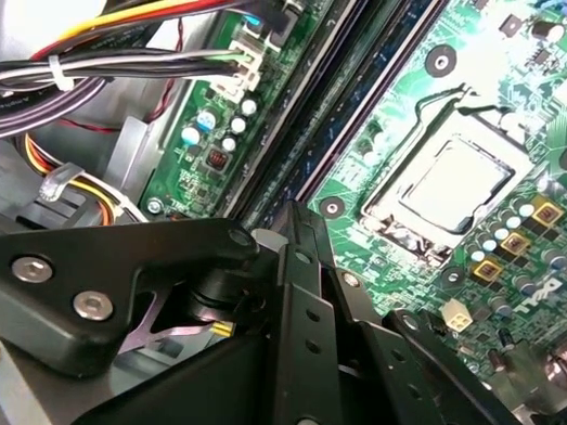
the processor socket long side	7cm
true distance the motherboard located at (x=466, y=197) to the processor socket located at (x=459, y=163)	2cm
